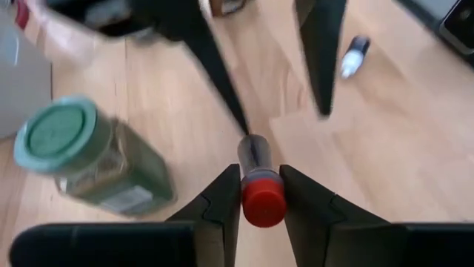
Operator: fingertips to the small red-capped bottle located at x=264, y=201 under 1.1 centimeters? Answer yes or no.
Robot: No.
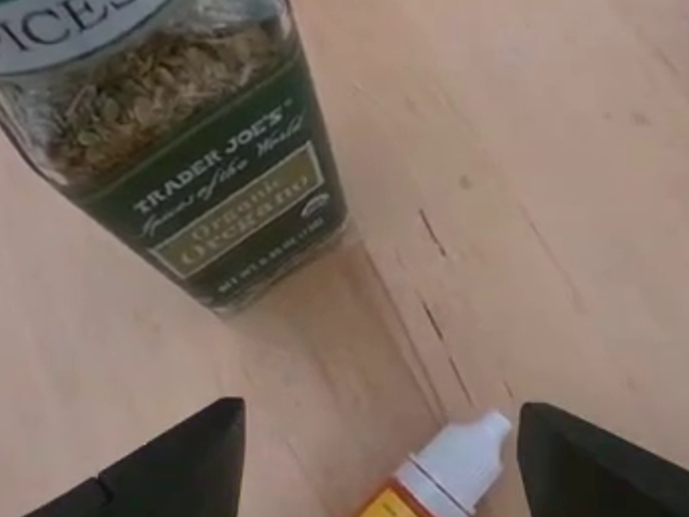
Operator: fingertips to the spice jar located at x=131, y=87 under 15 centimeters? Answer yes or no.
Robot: Yes.
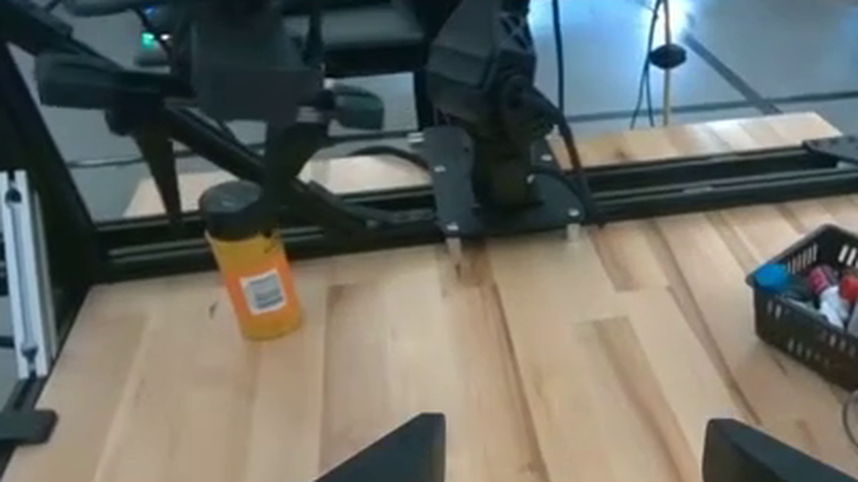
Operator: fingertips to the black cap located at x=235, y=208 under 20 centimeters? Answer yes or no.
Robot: No.
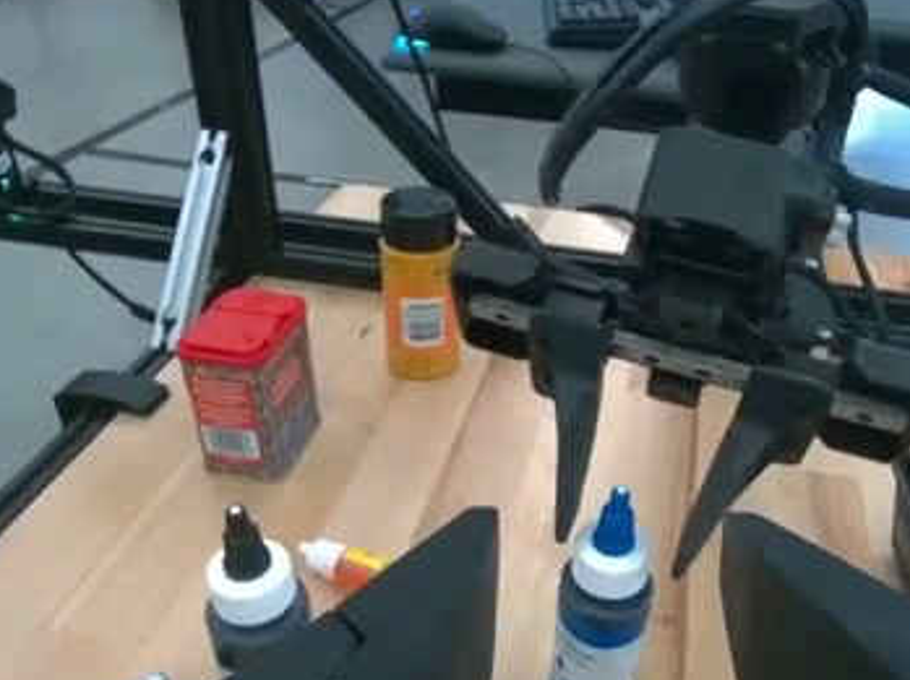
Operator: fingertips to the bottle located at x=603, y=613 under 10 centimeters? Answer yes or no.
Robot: No.
